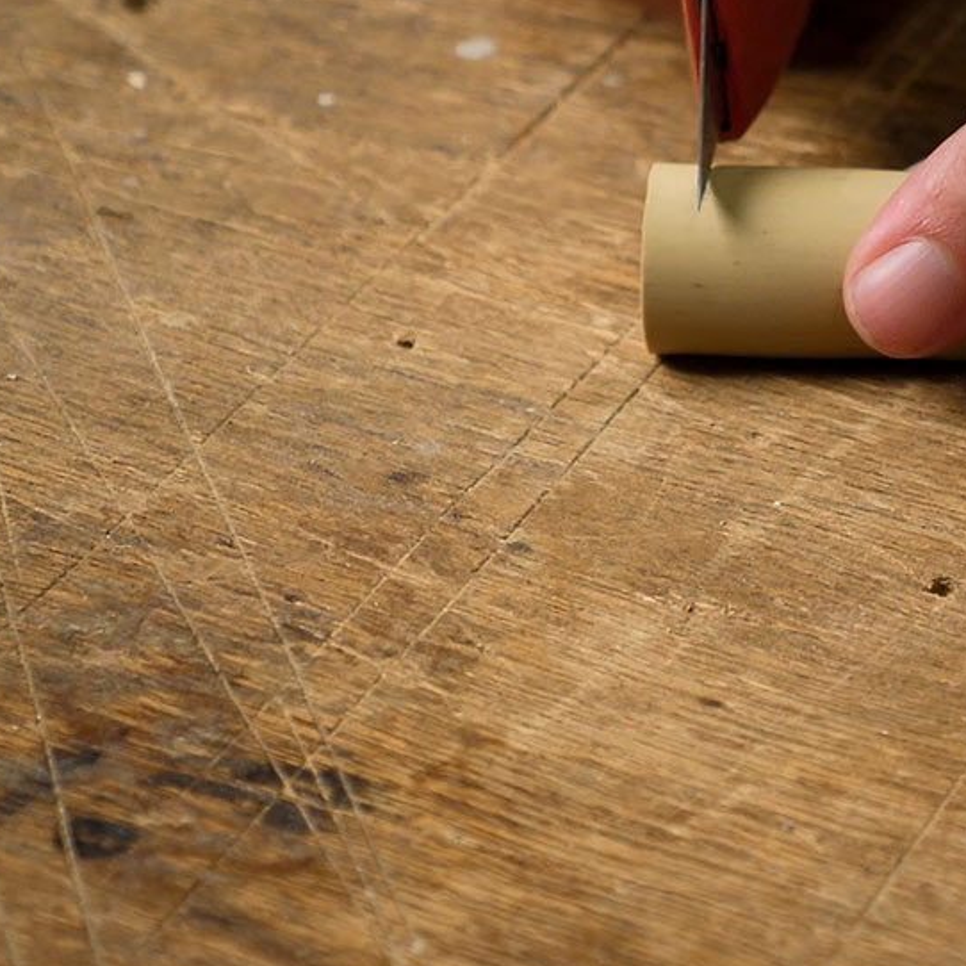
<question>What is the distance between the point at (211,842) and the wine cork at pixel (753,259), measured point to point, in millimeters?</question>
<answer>84</answer>
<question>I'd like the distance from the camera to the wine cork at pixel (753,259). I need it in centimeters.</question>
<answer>39.4</answer>
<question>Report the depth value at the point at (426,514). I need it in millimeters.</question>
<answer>385</answer>
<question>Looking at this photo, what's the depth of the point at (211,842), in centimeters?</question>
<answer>35.4</answer>
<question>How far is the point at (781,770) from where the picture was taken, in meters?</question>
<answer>0.359</answer>
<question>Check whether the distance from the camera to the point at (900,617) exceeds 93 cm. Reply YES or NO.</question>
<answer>NO</answer>
